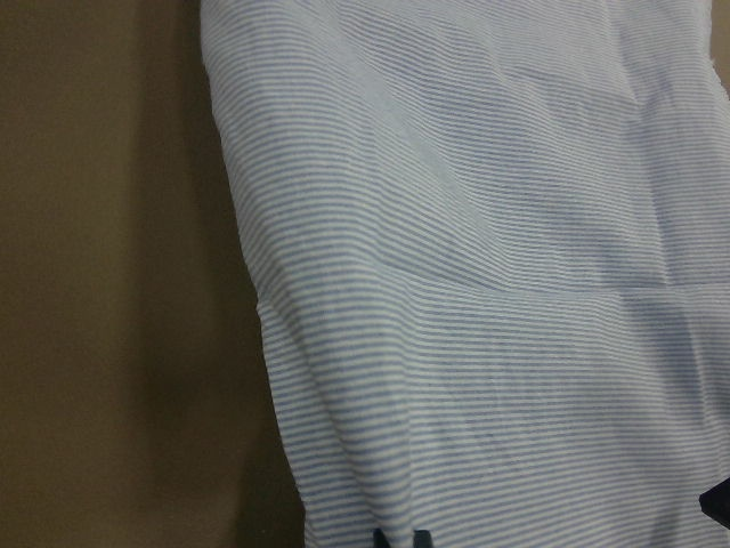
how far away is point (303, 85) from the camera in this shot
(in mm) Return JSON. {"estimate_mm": 167}
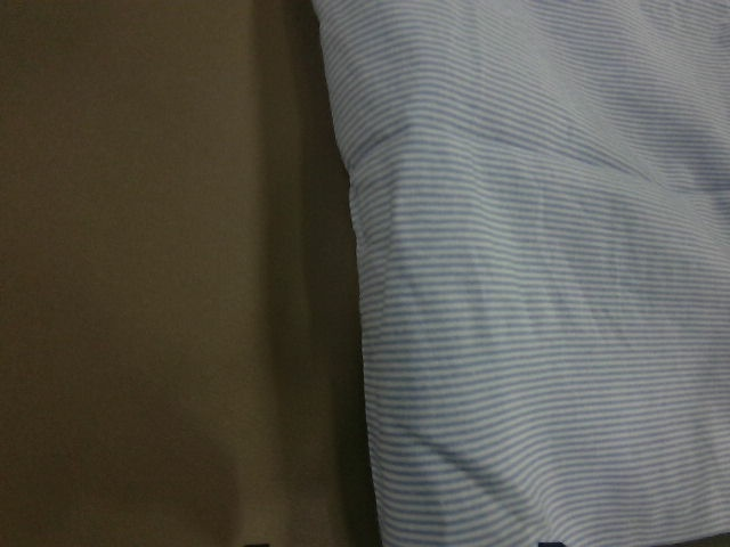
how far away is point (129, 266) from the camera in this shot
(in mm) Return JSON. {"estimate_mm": 159}
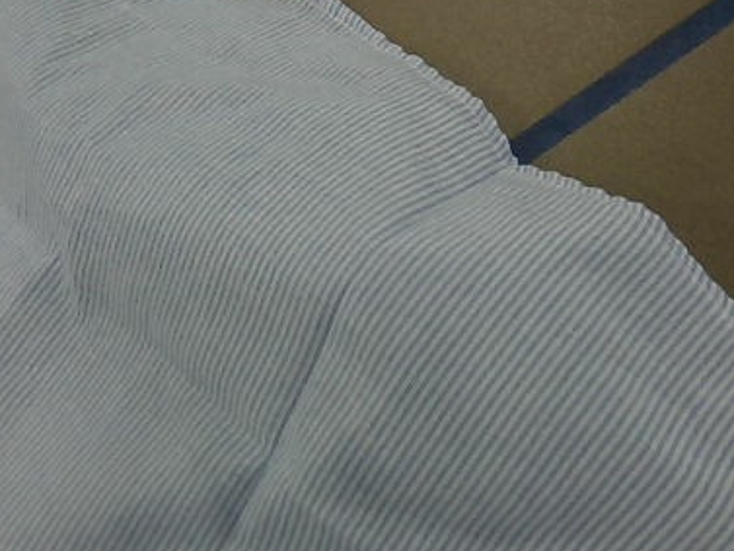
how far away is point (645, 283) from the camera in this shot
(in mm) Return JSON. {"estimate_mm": 230}
